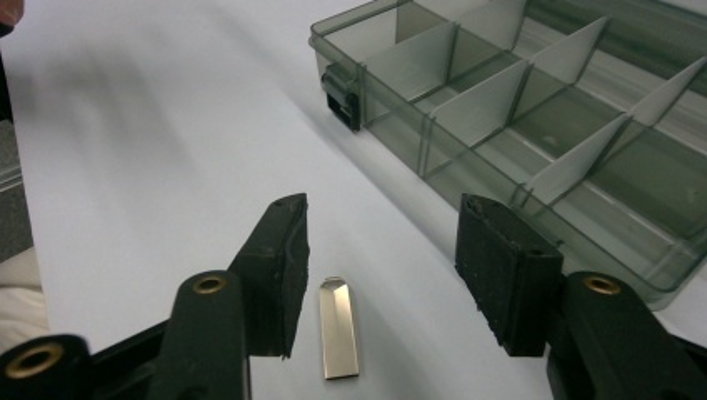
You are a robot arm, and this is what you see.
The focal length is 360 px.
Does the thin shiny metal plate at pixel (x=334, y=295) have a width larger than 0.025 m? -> No
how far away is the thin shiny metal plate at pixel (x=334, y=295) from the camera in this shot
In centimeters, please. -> Approx. 14.8 cm
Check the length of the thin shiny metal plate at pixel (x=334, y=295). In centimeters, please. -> Approx. 3.8 cm
